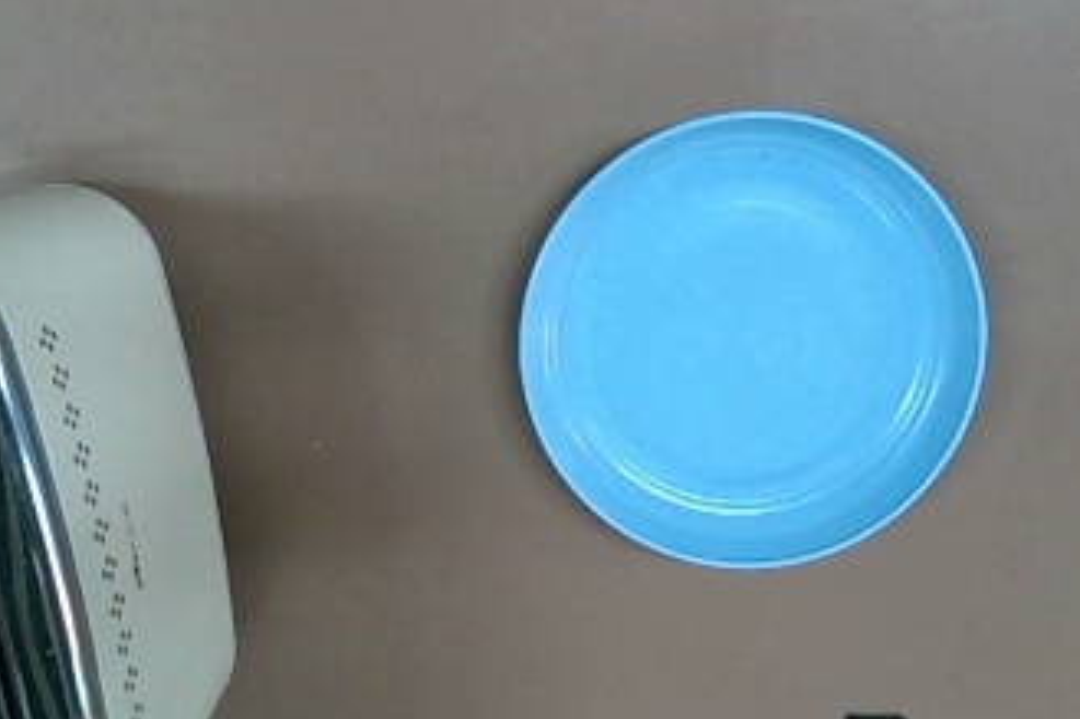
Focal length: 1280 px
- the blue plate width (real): 20 centimetres.
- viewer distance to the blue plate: 55 centimetres.
